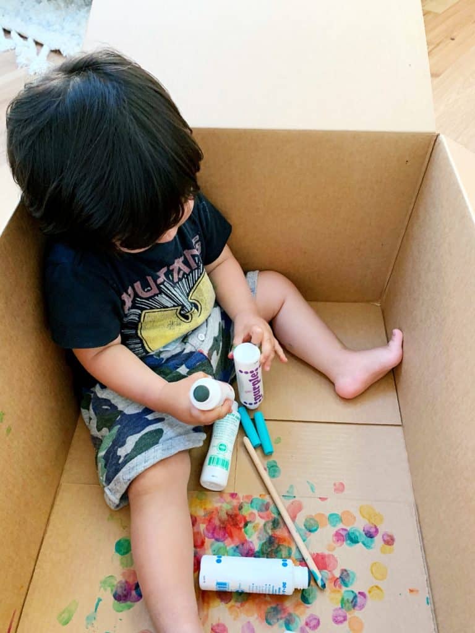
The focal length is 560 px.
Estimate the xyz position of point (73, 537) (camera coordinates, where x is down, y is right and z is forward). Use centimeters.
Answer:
(26, -19, 65)

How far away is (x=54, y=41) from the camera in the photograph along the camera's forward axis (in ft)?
4.22

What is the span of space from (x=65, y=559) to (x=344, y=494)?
1.09ft

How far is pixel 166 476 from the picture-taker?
2.06 feet

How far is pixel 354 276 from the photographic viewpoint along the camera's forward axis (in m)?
0.81

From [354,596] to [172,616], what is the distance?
20 cm

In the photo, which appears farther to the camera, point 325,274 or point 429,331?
point 325,274

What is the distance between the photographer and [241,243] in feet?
2.54

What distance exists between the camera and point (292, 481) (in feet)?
2.27

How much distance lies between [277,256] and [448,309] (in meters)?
0.27

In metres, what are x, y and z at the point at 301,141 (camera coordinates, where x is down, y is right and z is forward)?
(-0.20, 0.07, 0.64)

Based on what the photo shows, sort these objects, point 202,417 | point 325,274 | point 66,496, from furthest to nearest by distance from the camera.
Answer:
point 325,274, point 66,496, point 202,417

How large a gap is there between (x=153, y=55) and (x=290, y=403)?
46 cm

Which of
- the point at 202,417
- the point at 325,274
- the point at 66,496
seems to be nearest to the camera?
the point at 202,417

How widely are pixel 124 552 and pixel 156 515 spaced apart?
7 centimetres

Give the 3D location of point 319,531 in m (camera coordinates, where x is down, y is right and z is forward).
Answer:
(0.25, 0.10, 0.66)

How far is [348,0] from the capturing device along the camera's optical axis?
692 millimetres

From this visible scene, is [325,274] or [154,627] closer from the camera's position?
[154,627]

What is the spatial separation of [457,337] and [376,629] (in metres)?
0.32

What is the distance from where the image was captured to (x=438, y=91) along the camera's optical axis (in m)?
1.19

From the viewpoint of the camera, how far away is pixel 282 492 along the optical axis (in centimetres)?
68

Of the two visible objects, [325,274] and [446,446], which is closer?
[446,446]

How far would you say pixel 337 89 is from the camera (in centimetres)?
64
